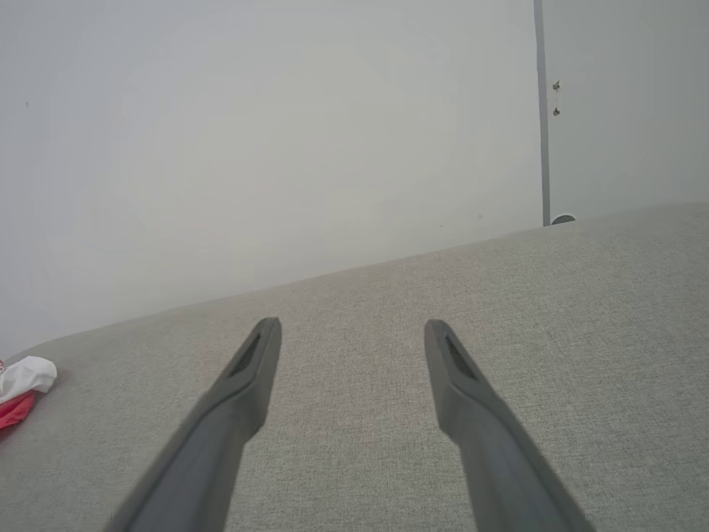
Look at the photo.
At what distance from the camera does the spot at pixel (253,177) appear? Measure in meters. Approx. 0.601 m.
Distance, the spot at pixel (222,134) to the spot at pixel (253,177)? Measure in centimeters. Approx. 7.7 cm.
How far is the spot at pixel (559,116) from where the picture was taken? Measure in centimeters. Approx. 59.0 cm.
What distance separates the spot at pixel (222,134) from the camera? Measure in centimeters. Approx. 57.4 cm.
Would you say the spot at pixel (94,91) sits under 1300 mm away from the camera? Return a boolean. True
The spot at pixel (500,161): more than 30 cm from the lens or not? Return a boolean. True
